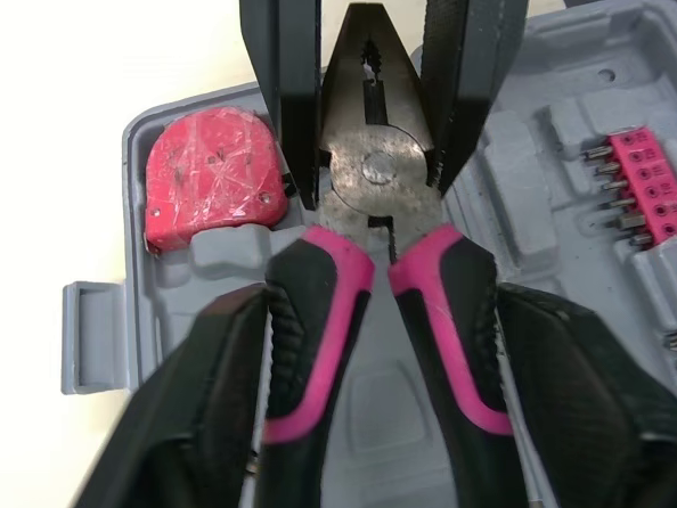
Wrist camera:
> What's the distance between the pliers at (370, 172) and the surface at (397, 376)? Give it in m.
0.094
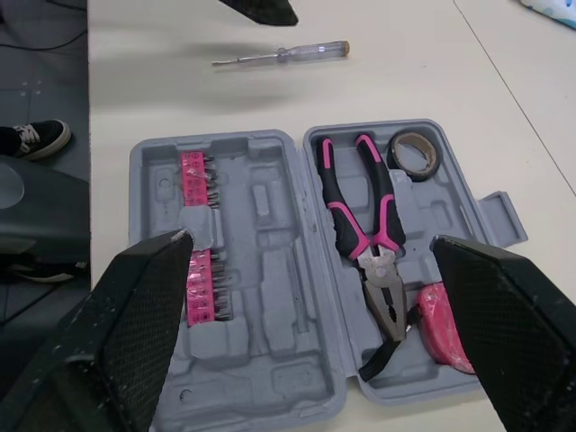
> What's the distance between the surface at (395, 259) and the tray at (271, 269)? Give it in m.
0.087
